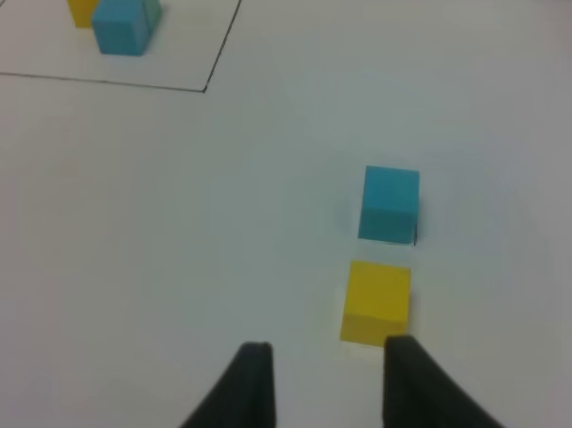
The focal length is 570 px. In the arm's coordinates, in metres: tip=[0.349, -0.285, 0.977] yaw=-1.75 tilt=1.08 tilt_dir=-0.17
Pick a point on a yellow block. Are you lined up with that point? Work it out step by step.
Yellow block: pixel (376, 307)
Going straight down, the gripper lands: below the image
Gap right in the image ≈ 0.038 m
Gap up in the image ≈ 0.136 m
Image right, in the arm's axes = (cos(yaw), sin(yaw)) = (cos(-1.75), sin(-1.75)) = (-0.178, -0.984)
Image up, in the arm's axes = (-sin(yaw), cos(yaw)) = (0.984, -0.178)
Move = gap right * image right + gap up * image up = 0.038 * (-0.178, -0.984) + 0.136 * (0.984, -0.178) = (0.127, -0.062) m
New position = tip + move = (0.349, -0.285) + (0.127, -0.062) = (0.476, -0.347) m
Length of the move = sqrt(0.127^2 + (-0.062)^2) = 0.141 m
Lined up (within 0.02 m)? 0.141 >= 0.02, so no
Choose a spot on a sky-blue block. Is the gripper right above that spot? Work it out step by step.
Sky-blue block: pixel (391, 189)
Going straight down, the gripper lands: below the image
Gap right in the image ≈ 0.058 m
Gap up in the image ≈ 0.233 m
Image right, in the arm's axes = (cos(yaw), sin(yaw)) = (cos(-1.75), sin(-1.75)) = (-0.178, -0.984)
Image up, in the arm's axes = (-sin(yaw), cos(yaw)) = (0.984, -0.178)
Move = gap right * image right + gap up * image up = 0.058 * (-0.178, -0.984) + 0.233 * (0.984, -0.178) = (0.219, -0.099) m
New position = tip + move = (0.349, -0.285) + (0.219, -0.099) = (0.568, -0.384) m
Length of the move = sqrt(0.219^2 + (-0.099)^2) = 0.240 m
Lined up (within 0.02 m)? 0.240 >= 0.02, so no
